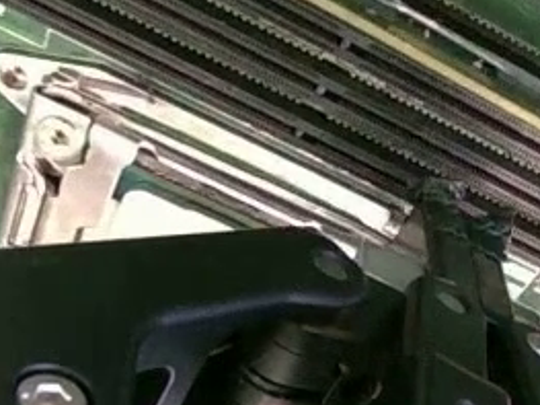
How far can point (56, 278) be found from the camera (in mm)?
88

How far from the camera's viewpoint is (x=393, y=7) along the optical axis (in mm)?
130

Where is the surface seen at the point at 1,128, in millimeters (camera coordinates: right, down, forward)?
(-54, -14, 177)

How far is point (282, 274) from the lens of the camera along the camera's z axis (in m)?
0.106

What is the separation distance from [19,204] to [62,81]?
3.2cm

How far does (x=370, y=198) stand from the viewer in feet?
0.546

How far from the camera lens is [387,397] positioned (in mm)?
95

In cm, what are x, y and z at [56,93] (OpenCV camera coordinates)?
(-4.0, -2.0, 16.6)

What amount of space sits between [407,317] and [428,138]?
5.2 cm

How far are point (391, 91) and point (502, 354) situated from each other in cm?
6.0

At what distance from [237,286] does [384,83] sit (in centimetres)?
6.6

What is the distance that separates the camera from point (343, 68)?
0.506 feet

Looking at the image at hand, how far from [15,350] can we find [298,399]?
0.042 meters

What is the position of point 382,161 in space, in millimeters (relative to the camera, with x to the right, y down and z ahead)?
(22, -8, 158)

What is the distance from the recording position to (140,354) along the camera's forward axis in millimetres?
86

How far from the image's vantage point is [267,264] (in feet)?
0.351

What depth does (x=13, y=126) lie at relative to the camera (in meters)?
0.176

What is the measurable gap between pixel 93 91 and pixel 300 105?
40 mm
